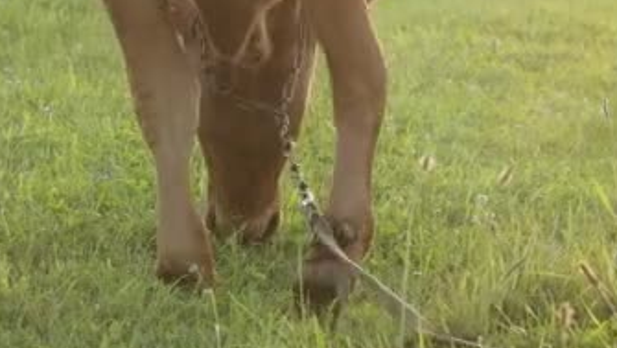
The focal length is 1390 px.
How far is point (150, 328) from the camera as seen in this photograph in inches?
139

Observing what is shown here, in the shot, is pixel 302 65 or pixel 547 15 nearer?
pixel 302 65

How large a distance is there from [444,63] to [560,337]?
21.7 ft

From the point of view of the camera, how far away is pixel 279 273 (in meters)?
4.26

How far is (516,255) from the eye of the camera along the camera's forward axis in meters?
3.46

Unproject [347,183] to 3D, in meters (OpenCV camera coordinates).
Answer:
(0.11, 0.03, 3.84)

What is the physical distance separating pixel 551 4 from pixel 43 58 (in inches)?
244

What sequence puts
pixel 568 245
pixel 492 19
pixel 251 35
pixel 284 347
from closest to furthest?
pixel 284 347, pixel 568 245, pixel 251 35, pixel 492 19

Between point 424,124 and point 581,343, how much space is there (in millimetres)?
4188

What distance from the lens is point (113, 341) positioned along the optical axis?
11.2 feet

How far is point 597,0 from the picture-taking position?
1386 centimetres

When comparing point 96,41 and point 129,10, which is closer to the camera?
point 129,10

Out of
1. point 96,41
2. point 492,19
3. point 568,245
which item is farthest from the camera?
point 492,19

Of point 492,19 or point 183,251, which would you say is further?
point 492,19

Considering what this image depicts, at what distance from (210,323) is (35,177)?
1853 mm

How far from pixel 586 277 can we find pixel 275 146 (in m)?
1.58

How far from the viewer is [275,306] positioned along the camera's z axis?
3798 mm

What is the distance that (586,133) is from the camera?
651 centimetres

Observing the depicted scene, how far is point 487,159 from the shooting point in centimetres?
597

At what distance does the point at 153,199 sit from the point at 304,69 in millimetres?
937

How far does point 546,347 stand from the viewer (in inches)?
106

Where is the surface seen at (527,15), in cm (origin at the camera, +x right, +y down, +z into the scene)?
(194, -140, 1233)

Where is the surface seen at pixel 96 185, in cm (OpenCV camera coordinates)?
(-80, 4, 523)
